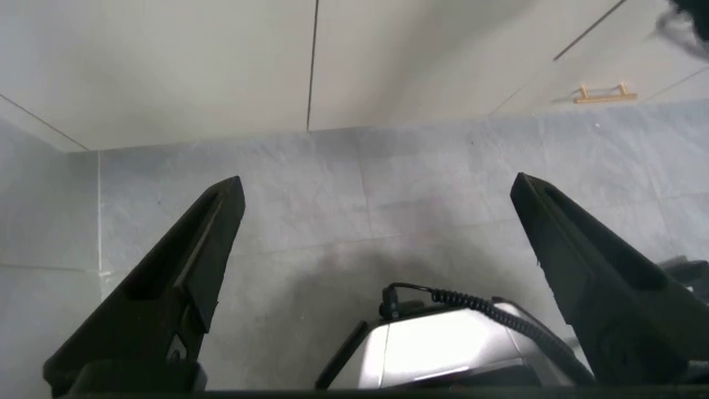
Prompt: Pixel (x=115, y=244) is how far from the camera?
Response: 717 mm

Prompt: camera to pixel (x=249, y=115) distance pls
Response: 605 mm

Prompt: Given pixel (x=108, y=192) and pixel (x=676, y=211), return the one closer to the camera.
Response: pixel (x=108, y=192)

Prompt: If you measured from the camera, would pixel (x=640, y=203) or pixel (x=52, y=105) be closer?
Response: pixel (x=52, y=105)

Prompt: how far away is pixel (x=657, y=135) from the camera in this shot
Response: 1024 mm

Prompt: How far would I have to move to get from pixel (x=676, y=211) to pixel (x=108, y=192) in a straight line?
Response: 1381 mm

